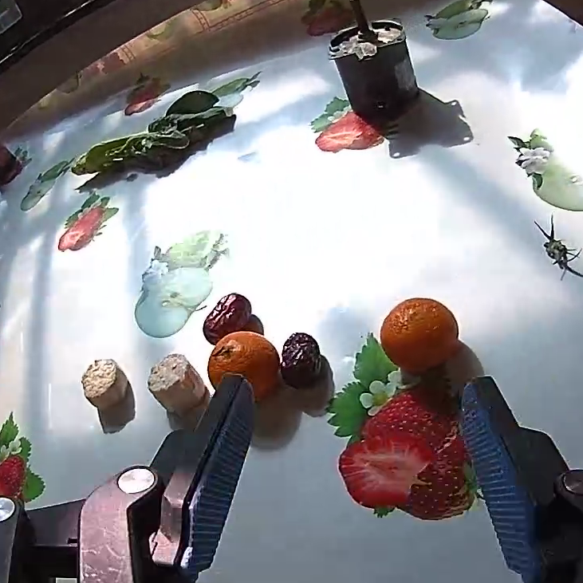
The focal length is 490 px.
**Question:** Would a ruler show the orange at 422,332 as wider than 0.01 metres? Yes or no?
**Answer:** Yes

